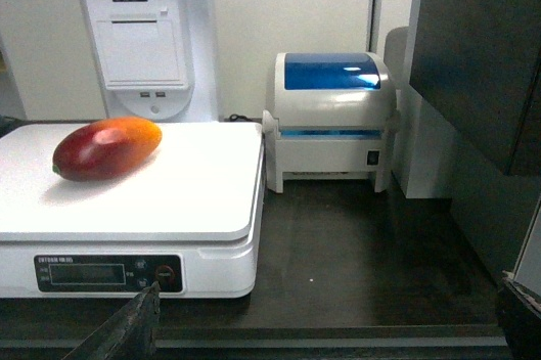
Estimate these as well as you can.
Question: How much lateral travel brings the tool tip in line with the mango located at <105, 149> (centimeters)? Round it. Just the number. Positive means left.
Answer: 19

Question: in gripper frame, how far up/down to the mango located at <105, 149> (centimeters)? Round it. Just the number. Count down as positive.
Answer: 9

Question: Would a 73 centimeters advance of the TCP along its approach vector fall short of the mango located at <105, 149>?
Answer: no

